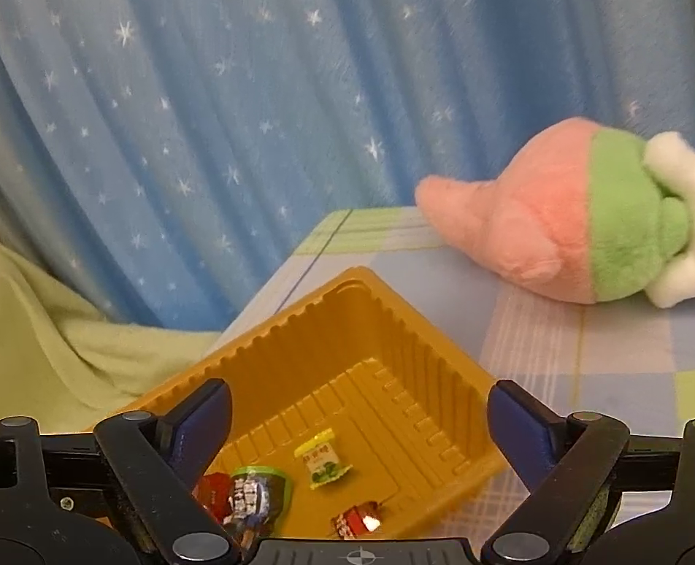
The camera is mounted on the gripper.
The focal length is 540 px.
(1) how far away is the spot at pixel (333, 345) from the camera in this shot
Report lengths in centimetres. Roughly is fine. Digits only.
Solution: 42
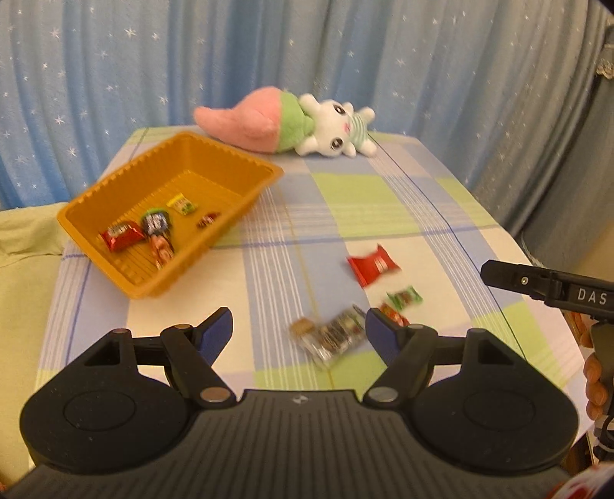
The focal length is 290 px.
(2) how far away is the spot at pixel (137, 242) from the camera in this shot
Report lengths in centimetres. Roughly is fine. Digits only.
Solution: 35
